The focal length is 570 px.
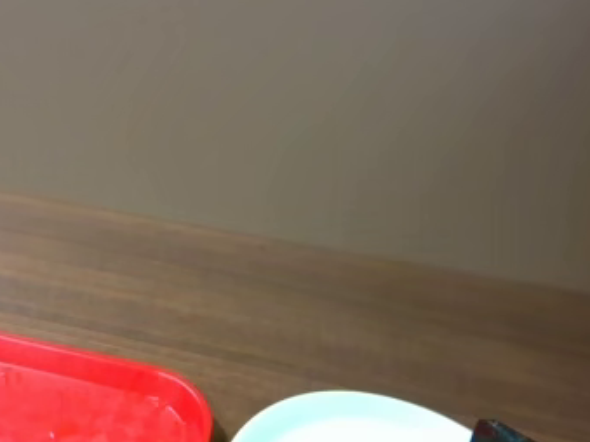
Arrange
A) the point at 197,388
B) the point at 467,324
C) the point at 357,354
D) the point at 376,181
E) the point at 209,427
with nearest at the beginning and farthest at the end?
the point at 209,427 < the point at 197,388 < the point at 357,354 < the point at 467,324 < the point at 376,181

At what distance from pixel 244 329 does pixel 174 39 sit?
0.297 m

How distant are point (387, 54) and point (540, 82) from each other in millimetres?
144

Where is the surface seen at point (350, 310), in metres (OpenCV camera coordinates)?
(0.048, 0.081, 0.524)

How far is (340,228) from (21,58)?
386 millimetres

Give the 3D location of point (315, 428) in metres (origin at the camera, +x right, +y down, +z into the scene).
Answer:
(0.011, 0.123, 0.336)

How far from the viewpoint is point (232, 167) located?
606 millimetres

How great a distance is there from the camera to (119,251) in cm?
53.7

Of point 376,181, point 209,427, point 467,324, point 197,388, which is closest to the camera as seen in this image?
point 209,427

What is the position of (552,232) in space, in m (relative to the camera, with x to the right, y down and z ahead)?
(0.261, 0.013, 0.635)

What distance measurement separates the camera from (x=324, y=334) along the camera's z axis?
47.8 centimetres

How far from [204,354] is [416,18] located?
1.195 feet

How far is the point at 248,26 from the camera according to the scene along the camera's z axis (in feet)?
1.815

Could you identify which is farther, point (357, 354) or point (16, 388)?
point (357, 354)

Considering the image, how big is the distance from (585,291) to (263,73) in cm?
41.4

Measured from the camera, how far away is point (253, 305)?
0.495 meters

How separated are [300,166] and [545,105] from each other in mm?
236

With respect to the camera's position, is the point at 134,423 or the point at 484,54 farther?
the point at 484,54

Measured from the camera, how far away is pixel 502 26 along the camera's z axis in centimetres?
55.8

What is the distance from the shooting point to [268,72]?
56.9cm

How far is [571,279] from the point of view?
25.78 inches

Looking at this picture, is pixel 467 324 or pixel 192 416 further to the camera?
pixel 467 324

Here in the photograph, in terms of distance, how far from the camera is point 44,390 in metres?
0.339
